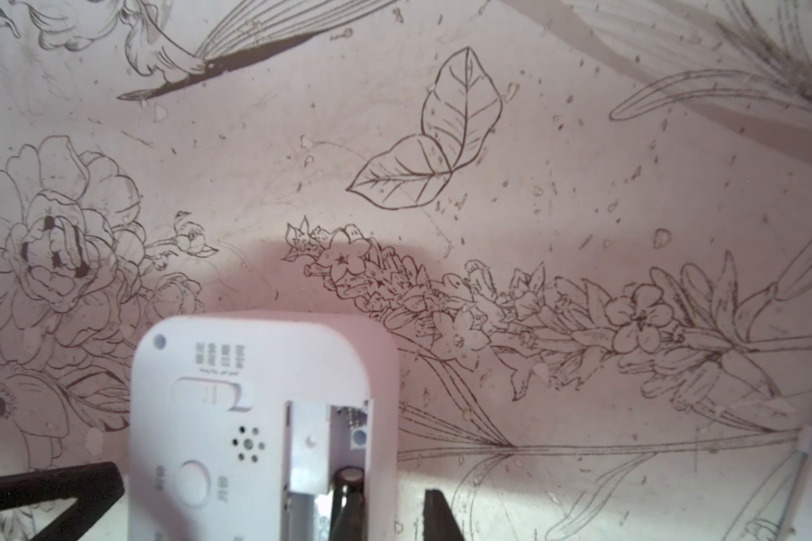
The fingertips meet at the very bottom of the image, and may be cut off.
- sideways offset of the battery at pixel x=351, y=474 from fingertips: left 1.3 centimeters
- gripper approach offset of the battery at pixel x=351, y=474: 0.7 centimeters
